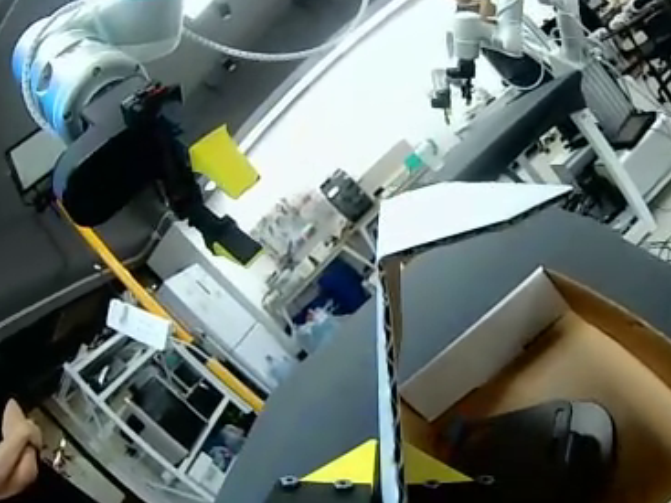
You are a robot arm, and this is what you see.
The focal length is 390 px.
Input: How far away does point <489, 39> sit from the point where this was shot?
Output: 1229 mm
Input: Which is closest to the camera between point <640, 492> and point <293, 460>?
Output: point <640, 492>
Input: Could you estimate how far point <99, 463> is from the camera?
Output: 2502 mm
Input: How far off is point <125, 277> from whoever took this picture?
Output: 1081 mm
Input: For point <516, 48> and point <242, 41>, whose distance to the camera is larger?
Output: point <242, 41>
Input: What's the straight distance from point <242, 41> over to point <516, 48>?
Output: 3709 mm
